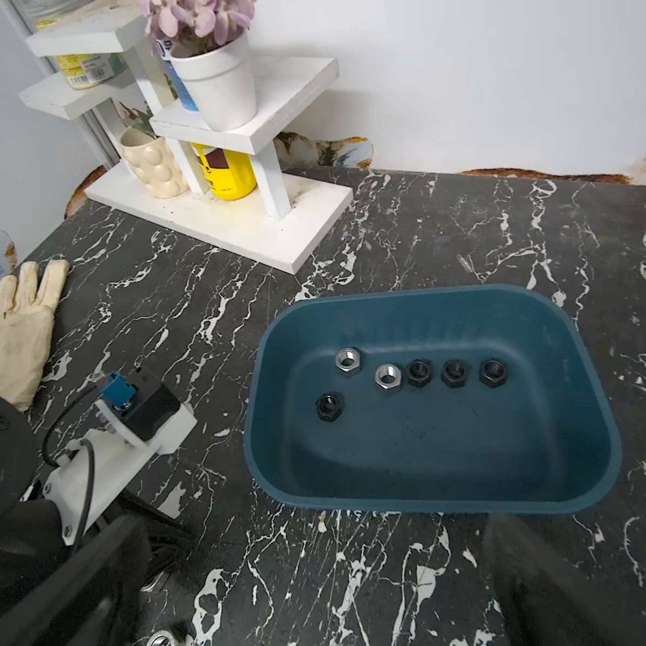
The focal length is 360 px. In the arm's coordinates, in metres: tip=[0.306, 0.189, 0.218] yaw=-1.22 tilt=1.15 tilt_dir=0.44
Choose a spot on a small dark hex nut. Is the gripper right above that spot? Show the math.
Small dark hex nut: pixel (456, 371)
Going straight down, the gripper lands at: (375, 601)
Gap right in the picture ≈ 0.089 m
Gap up in the picture ≈ 0.158 m
Picture right, in the arm's axes = (cos(yaw), sin(yaw)) = (cos(-1.22), sin(-1.22)) = (0.344, -0.939)
Picture up, in the arm's axes = (-sin(yaw), cos(yaw)) = (0.939, 0.344)
Move = gap right × picture right + gap up × picture up = 0.089 × (0.344, -0.939) + 0.158 × (0.939, 0.344) = (0.179, -0.029) m
Target = tip + move = (0.306, 0.189) + (0.179, -0.029) = (0.485, 0.160) m
Distance to move = √(0.179² + (-0.029)²) = 0.181 m
Lined up (within 0.02 m)? 0.181 ≥ 0.02, so no
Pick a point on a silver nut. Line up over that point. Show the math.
Silver nut: pixel (388, 373)
Going straight down, the gripper lands at: (375, 601)
Gap right in the picture ≈ 0.027 m
Gap up in the picture ≈ 0.162 m
Picture right, in the arm's axes = (cos(yaw), sin(yaw)) = (cos(-1.22), sin(-1.22)) = (0.344, -0.939)
Picture up, in the arm's axes = (-sin(yaw), cos(yaw)) = (0.939, 0.344)
Move = gap right × picture right + gap up × picture up = 0.027 × (0.344, -0.939) + 0.162 × (0.939, 0.344) = (0.161, 0.030) m
Target = tip + move = (0.306, 0.189) + (0.161, 0.030) = (0.467, 0.219) m
Distance to move = √(0.161² + 0.030²) = 0.164 m
Lined up to begin with (within 0.02 m)? 0.164 ≥ 0.02, so no
